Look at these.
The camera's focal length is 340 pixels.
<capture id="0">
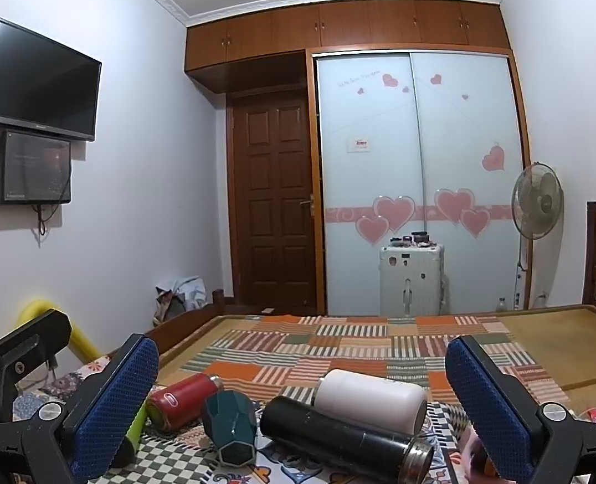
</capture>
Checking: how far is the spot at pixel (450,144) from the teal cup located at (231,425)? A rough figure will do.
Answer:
7 feet
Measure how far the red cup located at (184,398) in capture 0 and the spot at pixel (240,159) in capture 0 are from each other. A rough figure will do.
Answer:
9 feet
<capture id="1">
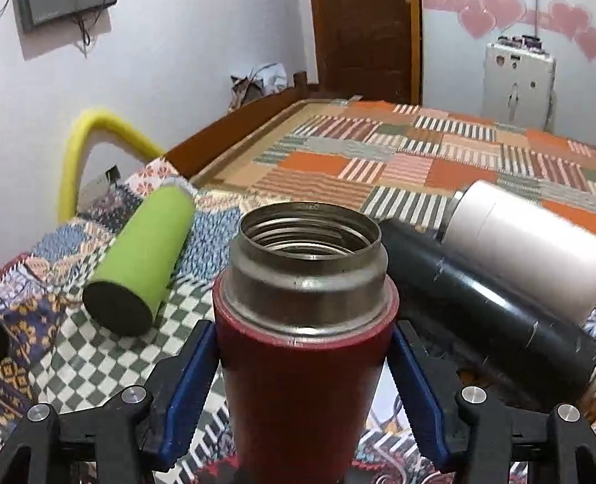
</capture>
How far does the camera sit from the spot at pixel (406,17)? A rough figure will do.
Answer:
7 feet
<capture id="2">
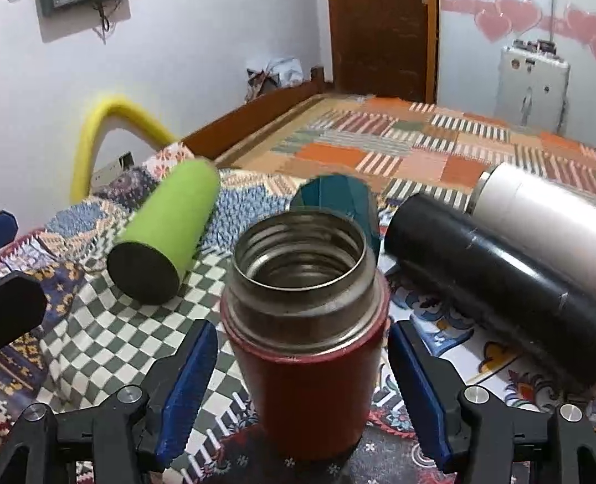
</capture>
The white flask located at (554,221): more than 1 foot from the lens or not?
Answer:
no
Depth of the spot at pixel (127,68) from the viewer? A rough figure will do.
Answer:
4 feet
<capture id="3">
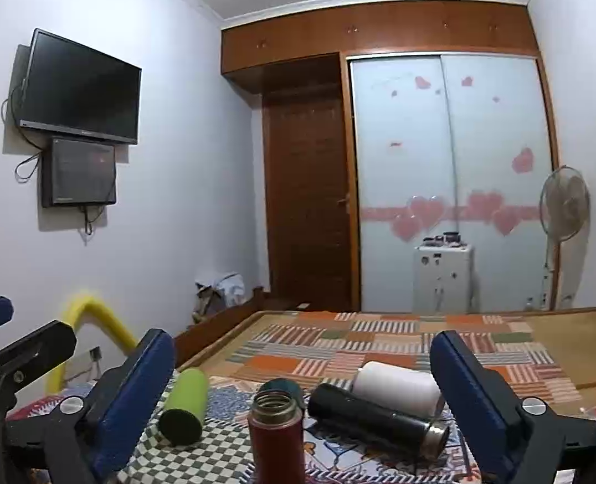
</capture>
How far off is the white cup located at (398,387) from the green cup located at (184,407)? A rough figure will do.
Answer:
1 foot
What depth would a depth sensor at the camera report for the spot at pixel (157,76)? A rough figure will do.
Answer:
6 feet
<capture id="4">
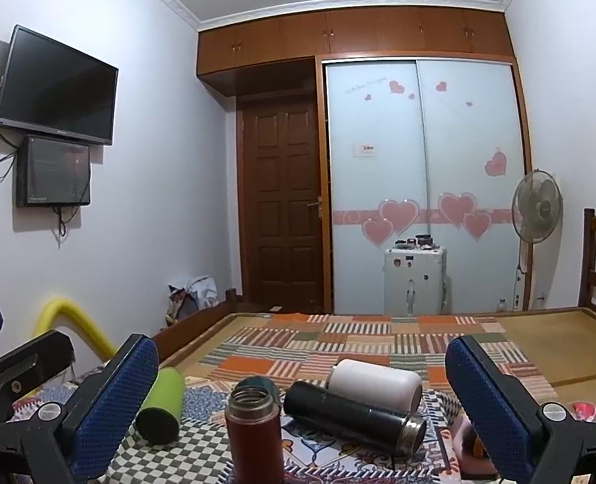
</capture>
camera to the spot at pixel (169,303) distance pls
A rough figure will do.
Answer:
7 feet
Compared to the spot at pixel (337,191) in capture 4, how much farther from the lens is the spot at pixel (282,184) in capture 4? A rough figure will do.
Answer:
2 feet
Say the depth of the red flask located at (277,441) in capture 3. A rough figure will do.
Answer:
1 foot
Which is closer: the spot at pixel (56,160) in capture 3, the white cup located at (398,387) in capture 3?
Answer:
the white cup located at (398,387) in capture 3
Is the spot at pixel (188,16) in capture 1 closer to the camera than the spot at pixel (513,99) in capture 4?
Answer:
yes
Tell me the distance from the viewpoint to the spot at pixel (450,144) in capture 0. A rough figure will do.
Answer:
7 feet
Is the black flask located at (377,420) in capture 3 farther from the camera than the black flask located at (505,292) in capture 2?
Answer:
yes
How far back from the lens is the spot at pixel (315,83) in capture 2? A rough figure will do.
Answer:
4 feet
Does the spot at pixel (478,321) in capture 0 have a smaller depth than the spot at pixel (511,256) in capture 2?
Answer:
no
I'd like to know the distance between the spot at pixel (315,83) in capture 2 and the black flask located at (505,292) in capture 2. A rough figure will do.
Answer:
5 feet
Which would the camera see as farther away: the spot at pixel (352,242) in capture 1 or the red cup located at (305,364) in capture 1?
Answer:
the spot at pixel (352,242) in capture 1
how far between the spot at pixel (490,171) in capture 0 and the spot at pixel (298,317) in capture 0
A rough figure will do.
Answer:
5 feet
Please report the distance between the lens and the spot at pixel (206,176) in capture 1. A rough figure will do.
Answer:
3 feet
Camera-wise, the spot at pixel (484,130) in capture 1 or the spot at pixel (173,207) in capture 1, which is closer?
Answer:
the spot at pixel (173,207) in capture 1
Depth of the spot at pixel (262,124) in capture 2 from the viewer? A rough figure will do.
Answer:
4 feet
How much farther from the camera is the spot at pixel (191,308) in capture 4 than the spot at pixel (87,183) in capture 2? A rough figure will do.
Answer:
3 feet
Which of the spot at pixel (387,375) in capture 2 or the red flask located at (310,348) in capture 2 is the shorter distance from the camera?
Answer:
the red flask located at (310,348) in capture 2
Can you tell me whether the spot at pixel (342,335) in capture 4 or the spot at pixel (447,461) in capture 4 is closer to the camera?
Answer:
the spot at pixel (447,461) in capture 4
